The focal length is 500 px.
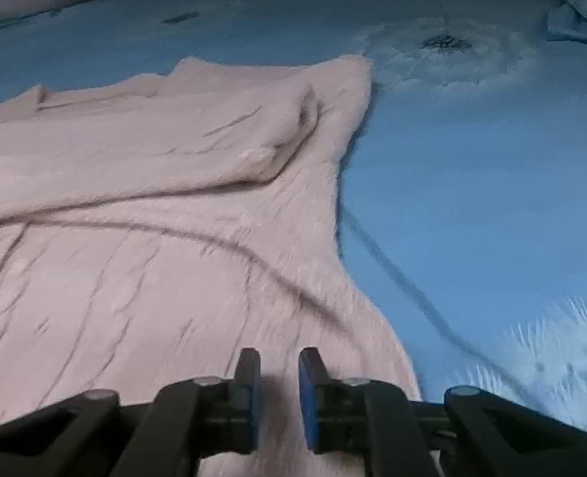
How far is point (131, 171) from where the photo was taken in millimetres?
269

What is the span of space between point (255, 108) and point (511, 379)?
0.655ft

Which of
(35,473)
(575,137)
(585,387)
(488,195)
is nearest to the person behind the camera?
(35,473)

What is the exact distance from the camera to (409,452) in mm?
70

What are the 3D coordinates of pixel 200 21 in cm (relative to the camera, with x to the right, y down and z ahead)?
(-11.6, -27.5, 58.1)

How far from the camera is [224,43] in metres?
0.490

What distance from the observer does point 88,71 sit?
19.43 inches

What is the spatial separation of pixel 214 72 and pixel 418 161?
19.5 cm

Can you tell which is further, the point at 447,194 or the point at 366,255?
the point at 447,194

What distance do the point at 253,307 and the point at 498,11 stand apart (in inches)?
18.53

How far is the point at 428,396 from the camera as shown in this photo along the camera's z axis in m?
0.164

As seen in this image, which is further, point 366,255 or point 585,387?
point 366,255

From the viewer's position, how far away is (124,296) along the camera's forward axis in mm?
213

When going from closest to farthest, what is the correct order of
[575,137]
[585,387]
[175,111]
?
1. [585,387]
2. [575,137]
3. [175,111]

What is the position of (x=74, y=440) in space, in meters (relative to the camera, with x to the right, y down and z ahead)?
(-0.034, 0.032, 0.068)

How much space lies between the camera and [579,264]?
0.661ft

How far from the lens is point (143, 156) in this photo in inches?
11.02

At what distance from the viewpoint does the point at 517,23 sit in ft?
1.467

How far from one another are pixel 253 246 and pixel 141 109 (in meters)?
0.178

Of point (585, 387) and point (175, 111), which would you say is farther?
point (175, 111)

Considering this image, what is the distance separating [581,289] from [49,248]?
0.869ft

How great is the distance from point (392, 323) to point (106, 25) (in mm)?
664

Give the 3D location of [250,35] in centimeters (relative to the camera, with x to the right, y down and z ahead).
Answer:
(-4.5, -21.9, 50.4)
